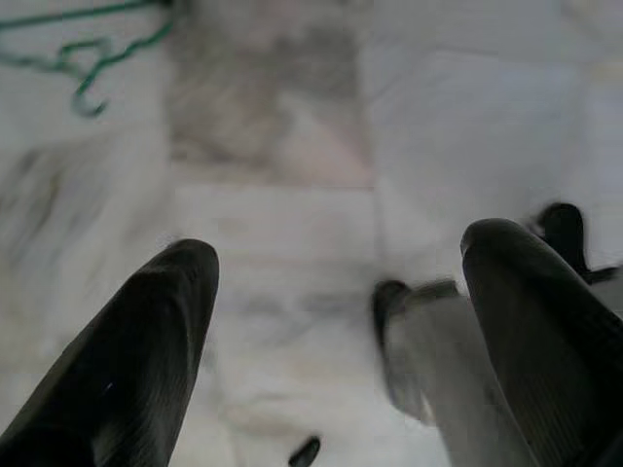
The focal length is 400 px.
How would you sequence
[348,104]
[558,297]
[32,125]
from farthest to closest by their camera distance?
[32,125] > [348,104] > [558,297]

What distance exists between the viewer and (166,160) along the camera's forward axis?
640 mm

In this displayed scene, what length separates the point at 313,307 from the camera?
0.619 metres

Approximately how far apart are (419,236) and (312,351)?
24.4 cm

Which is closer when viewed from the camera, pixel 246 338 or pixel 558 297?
pixel 558 297

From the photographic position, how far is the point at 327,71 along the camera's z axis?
23.94 inches

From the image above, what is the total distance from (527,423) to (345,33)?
2.082 ft

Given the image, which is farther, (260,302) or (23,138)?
(23,138)

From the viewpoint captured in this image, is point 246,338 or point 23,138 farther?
point 23,138

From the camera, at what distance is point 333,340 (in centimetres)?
62.1

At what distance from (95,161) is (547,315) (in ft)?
2.465

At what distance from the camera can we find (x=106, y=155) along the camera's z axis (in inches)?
26.37

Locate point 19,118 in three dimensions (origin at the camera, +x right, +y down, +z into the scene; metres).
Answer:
(-0.535, -0.211, 0.706)

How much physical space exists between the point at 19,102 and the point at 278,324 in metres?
0.611

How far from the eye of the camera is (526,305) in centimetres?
7.2

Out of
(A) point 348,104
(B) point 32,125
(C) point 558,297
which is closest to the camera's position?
(C) point 558,297

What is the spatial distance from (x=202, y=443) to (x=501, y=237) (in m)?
0.696

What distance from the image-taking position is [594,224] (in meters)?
0.593

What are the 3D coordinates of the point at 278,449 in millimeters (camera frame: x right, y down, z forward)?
(-61, 348, 640)

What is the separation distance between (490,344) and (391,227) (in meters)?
0.524

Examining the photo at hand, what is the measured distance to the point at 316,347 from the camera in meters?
0.623

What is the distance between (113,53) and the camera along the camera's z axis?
65.3 centimetres

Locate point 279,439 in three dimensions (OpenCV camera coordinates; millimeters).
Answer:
(-60, 331, 639)
